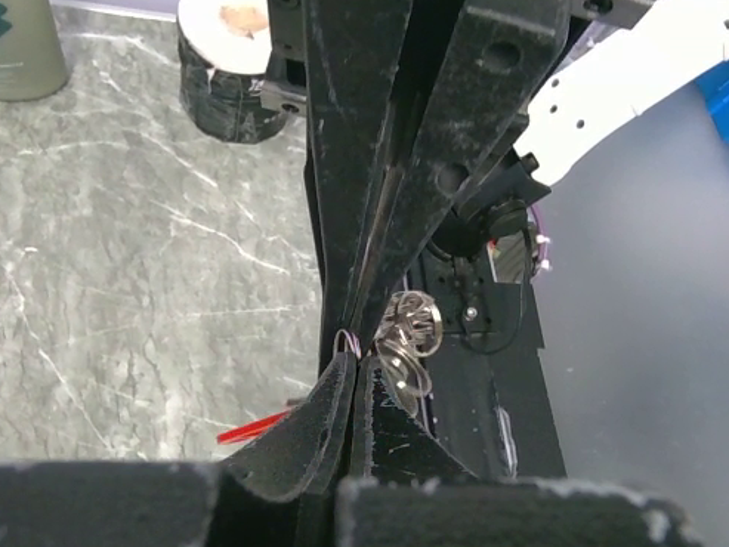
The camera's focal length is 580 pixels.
Depth-wise, of the point at (516, 370) and the point at (507, 178), the nearer is the point at (507, 178).
From the lens, the point at (550, 355) is about 21.1 in away.
From the viewpoint of this photo, the point at (272, 262) is 19.9 in away.
In this photo, of the point at (337, 240) and the point at (667, 83), the more distant one is the point at (667, 83).
The estimated depth of the point at (169, 226) from the camera is 19.5 in.
The direct distance between the point at (507, 178) and the point at (272, 262) works out to 8.3 in.
